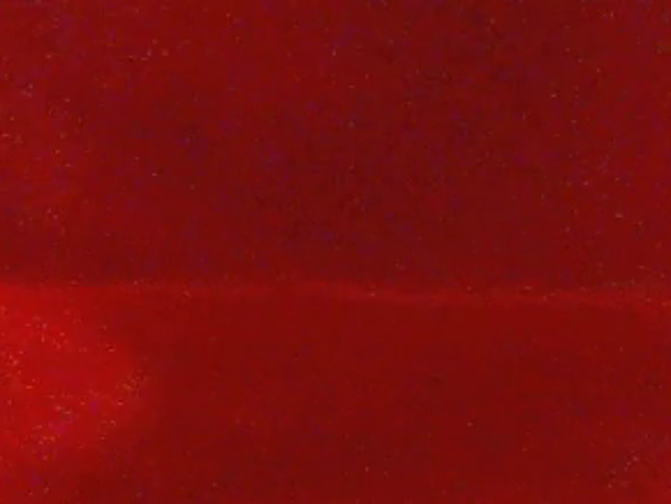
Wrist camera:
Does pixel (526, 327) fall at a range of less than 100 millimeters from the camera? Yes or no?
Yes.

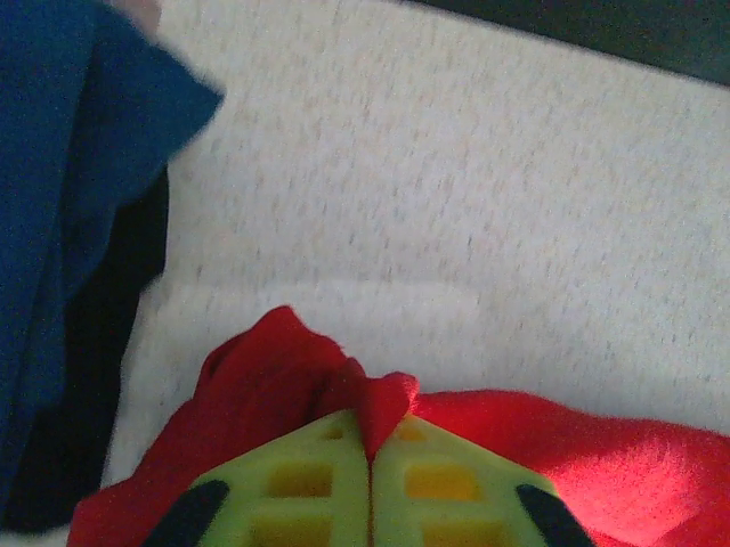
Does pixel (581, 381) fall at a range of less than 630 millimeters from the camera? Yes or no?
Yes.

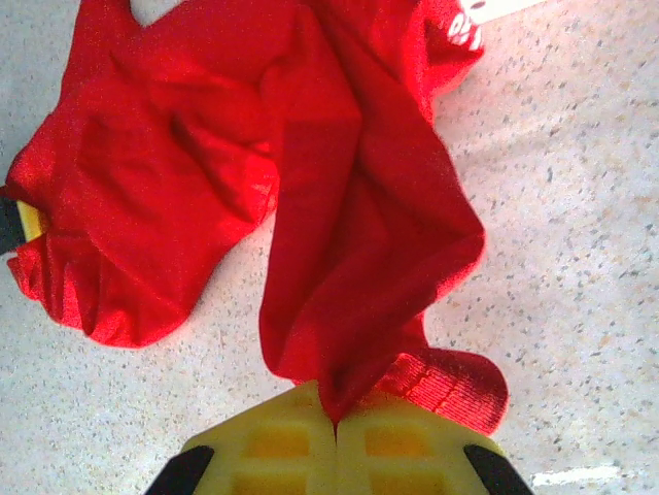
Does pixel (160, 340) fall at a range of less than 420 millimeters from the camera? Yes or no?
Yes.

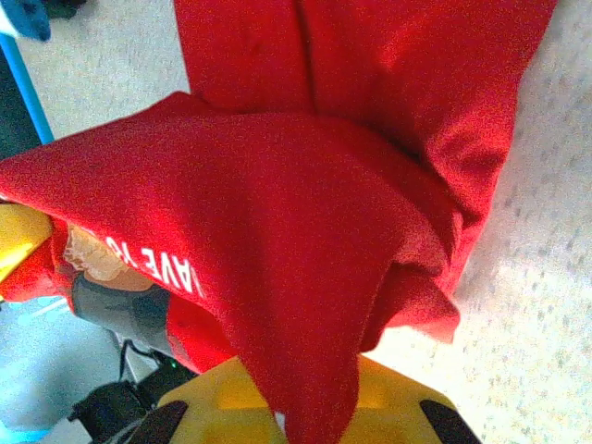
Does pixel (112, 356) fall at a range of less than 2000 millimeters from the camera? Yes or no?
Yes.

